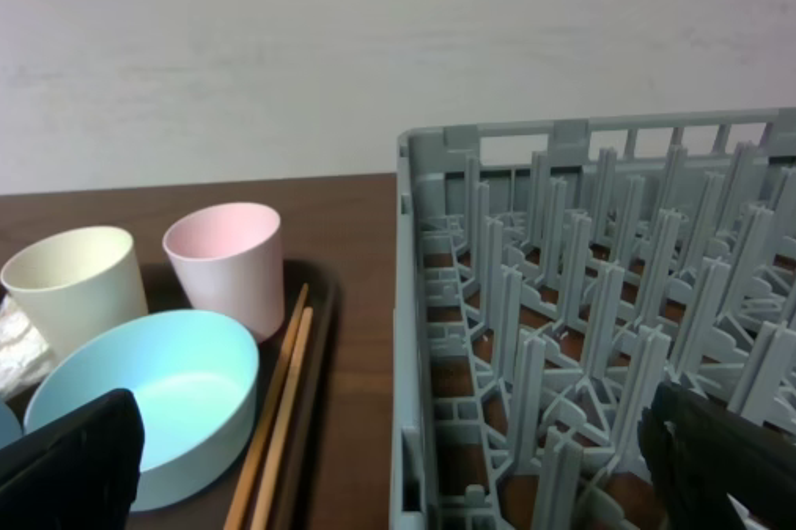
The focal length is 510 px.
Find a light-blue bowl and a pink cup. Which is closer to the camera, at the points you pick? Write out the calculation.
Light-blue bowl: at (180, 356), depth ~ 33.5 cm
Pink cup: at (222, 241), depth ~ 37.6 cm
Comparison: 33.5 < 37.6
Closer to the camera: light-blue bowl
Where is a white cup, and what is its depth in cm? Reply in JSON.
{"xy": [82, 309], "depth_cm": 30.8}
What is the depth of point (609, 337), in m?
0.29
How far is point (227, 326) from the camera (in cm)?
32.7
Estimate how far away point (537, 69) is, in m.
0.56
